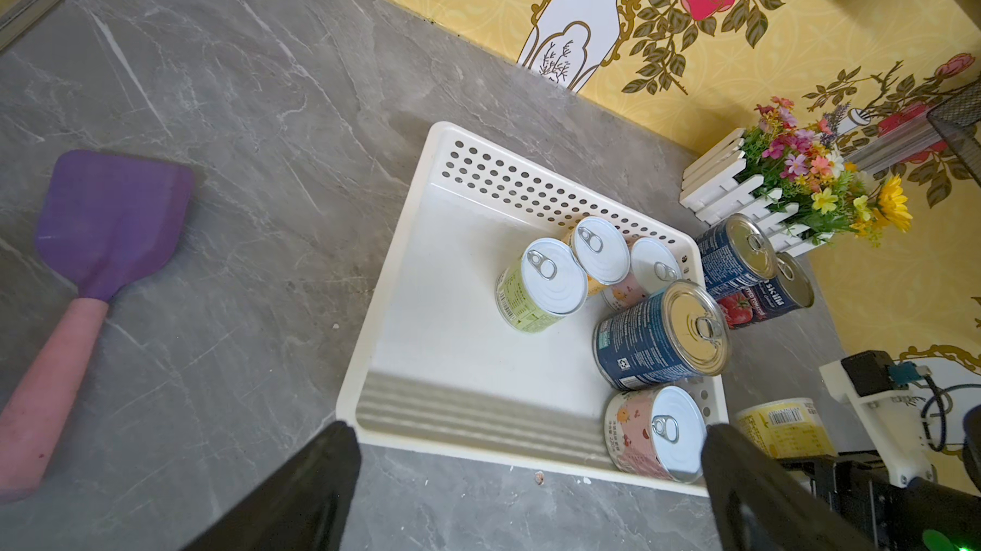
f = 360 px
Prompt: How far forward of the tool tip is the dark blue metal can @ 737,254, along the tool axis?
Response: The dark blue metal can @ 737,254 lies ahead of the gripper tips, along the gripper axis, by 31.7 centimeters.

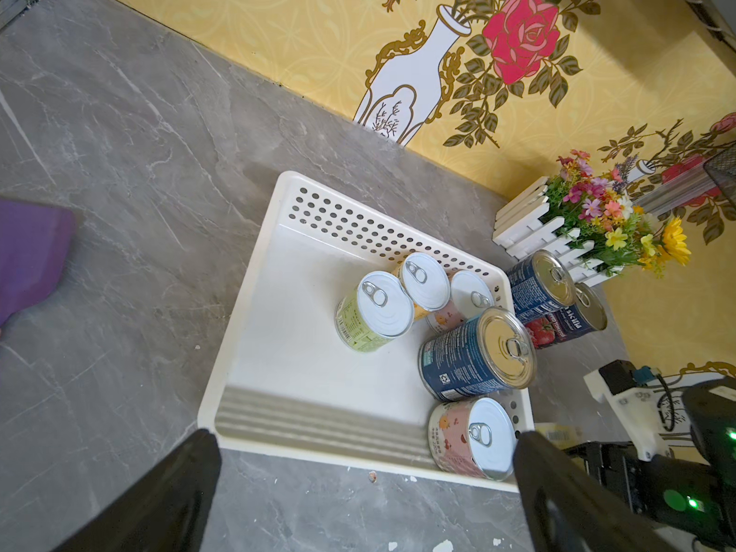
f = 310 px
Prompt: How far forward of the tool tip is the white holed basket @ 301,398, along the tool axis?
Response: The white holed basket @ 301,398 lies ahead of the gripper tips, along the gripper axis, by 17.4 centimeters.

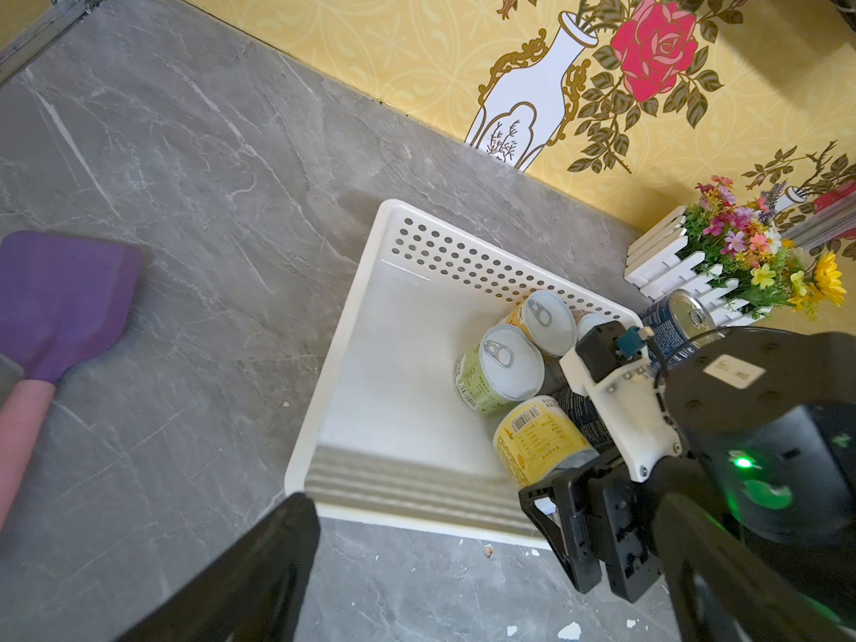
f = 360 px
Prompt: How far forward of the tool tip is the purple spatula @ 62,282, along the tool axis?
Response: The purple spatula @ 62,282 lies ahead of the gripper tips, along the gripper axis, by 17.8 centimeters.

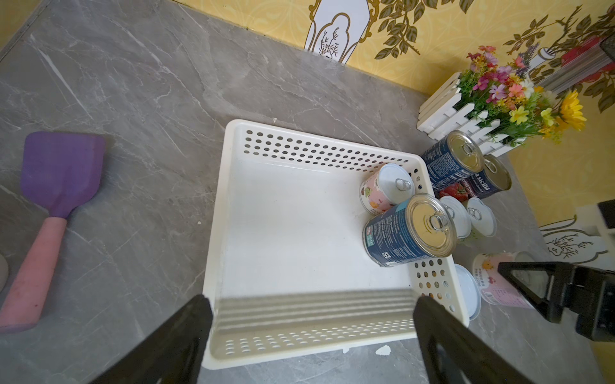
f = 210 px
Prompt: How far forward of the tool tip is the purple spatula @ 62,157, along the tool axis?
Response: The purple spatula @ 62,157 lies ahead of the gripper tips, along the gripper axis, by 18.9 centimeters.

